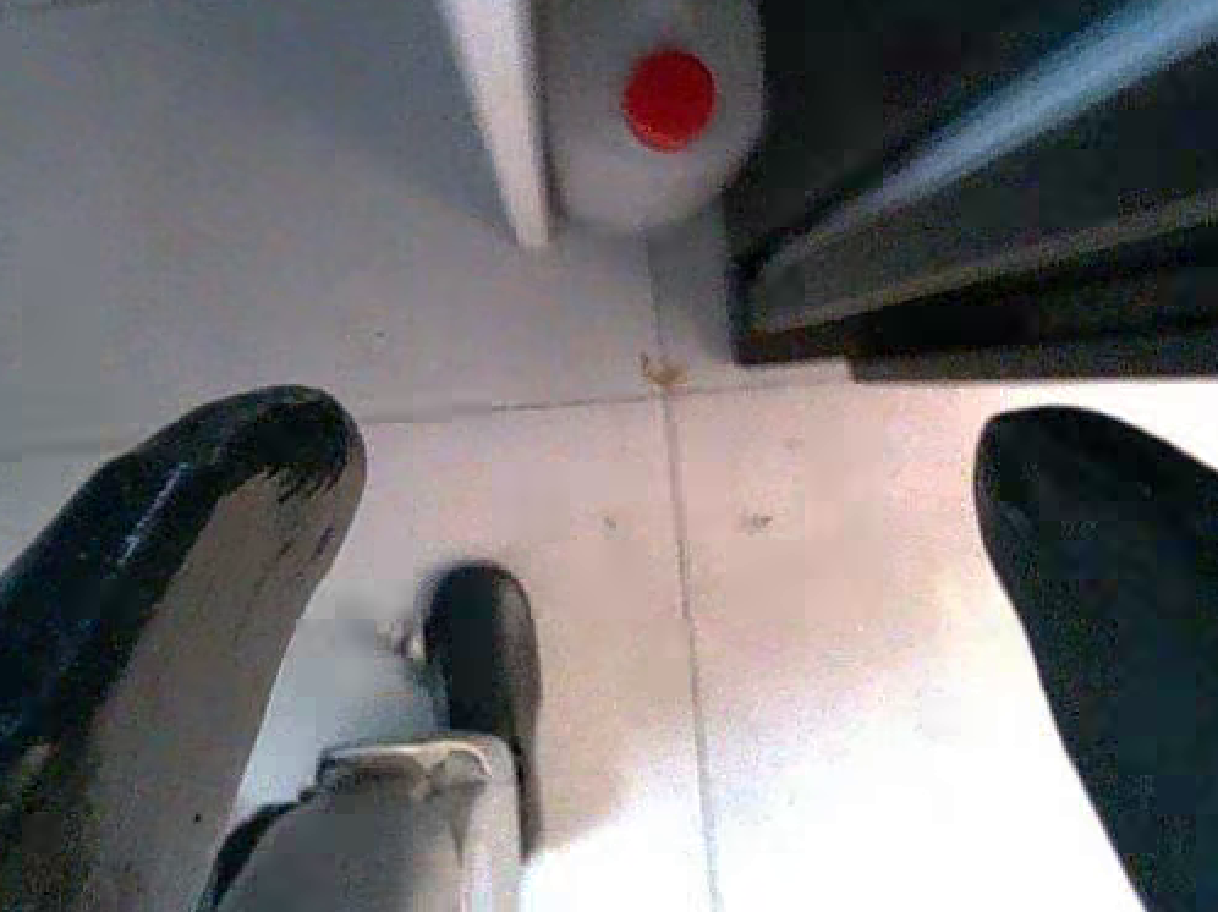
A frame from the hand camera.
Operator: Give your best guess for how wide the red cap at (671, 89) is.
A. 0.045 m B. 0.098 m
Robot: A
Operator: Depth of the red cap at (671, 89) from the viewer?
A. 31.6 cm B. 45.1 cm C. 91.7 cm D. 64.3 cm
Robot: B
